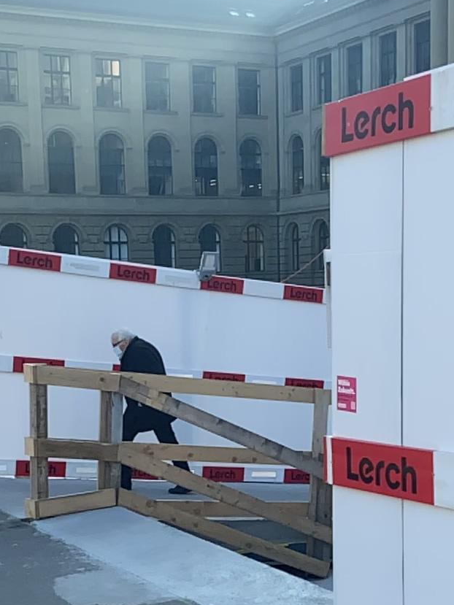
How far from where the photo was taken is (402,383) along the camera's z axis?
320cm

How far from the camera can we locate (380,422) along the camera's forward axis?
327 centimetres

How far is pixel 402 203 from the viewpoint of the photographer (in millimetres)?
3171

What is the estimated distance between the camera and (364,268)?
3.34 meters

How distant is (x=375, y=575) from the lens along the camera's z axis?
3254 mm

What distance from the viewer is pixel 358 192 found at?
3335mm
